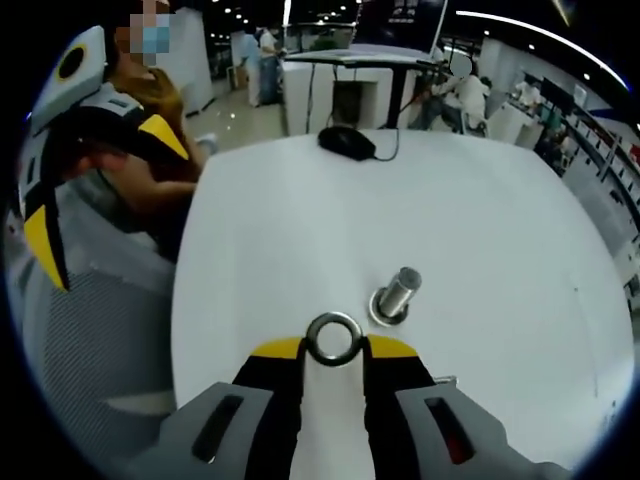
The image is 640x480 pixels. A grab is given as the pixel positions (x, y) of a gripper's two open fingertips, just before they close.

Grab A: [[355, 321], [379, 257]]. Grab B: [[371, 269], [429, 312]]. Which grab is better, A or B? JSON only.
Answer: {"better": "B", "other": "slips"}

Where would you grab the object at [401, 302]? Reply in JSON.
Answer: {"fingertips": [[375, 281], [417, 311]]}

